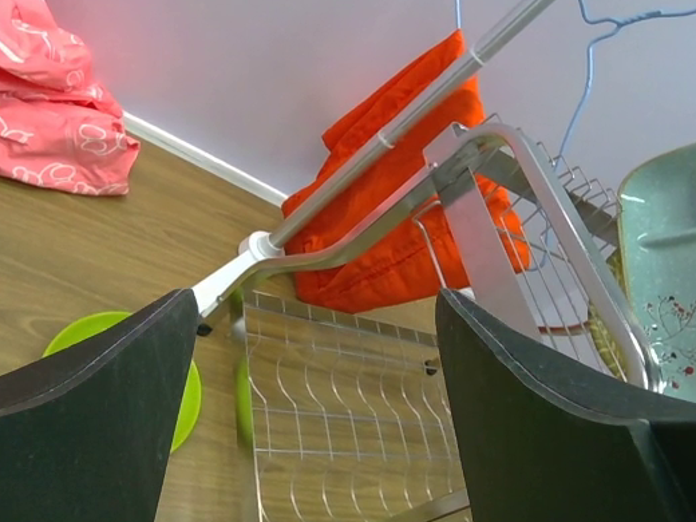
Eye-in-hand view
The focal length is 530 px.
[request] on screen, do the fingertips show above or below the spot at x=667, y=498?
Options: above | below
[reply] above
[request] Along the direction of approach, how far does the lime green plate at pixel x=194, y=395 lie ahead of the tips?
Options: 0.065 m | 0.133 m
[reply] 0.133 m
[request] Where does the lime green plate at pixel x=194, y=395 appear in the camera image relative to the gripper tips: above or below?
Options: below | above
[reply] below
